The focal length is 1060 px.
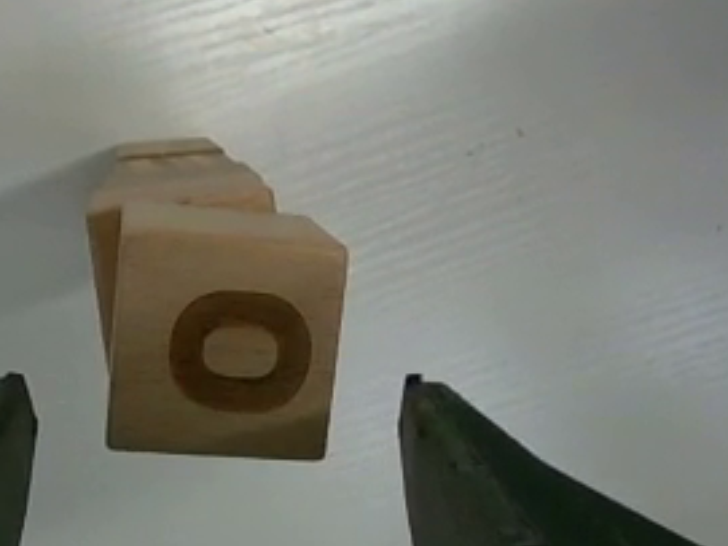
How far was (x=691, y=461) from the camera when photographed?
0.40 m

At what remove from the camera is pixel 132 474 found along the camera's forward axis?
1.147ft

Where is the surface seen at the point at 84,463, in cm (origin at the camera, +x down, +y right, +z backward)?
(6.4, -9.4, -34.5)

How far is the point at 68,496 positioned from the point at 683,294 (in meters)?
0.22

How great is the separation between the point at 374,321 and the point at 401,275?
18 mm

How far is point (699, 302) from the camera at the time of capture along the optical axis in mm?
384

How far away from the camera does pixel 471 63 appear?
35.0cm

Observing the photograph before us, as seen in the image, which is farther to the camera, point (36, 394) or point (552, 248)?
point (552, 248)

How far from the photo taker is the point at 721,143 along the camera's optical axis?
1.228ft

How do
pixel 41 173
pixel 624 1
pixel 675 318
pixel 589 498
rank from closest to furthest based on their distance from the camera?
pixel 589 498 < pixel 41 173 < pixel 624 1 < pixel 675 318

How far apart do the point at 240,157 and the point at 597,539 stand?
0.26 meters

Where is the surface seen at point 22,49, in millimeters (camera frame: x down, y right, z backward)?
(-69, -106, -318)

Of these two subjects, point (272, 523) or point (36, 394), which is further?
point (272, 523)

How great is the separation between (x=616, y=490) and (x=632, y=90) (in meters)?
0.14

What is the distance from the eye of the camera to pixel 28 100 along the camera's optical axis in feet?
1.05

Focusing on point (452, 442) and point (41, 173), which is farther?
point (41, 173)

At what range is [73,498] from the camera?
347mm

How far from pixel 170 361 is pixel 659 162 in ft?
0.89

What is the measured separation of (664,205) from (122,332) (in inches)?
10.93

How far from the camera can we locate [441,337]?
1.198 feet

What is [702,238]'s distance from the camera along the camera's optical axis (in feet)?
1.25

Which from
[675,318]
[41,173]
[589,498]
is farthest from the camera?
[675,318]

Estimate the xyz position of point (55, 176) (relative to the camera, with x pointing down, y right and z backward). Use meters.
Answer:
(-0.031, -0.098, -0.327)
